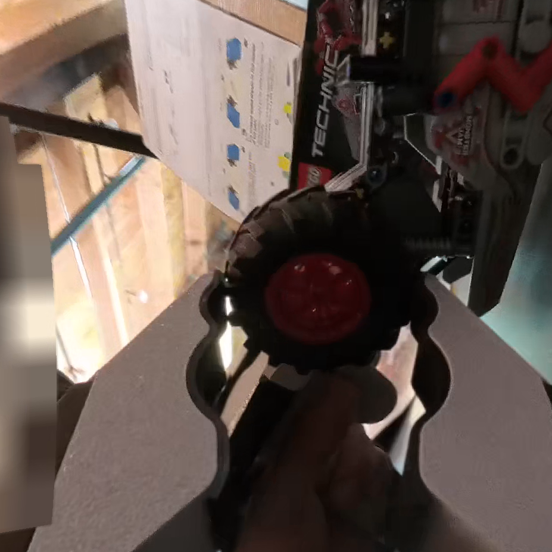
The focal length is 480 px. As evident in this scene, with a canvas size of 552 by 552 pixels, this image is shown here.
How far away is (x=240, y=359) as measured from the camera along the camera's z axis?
0.749ft

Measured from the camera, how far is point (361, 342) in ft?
0.438

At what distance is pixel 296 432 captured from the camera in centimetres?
17.7

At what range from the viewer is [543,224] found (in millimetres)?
166

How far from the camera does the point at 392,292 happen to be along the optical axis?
0.430 feet
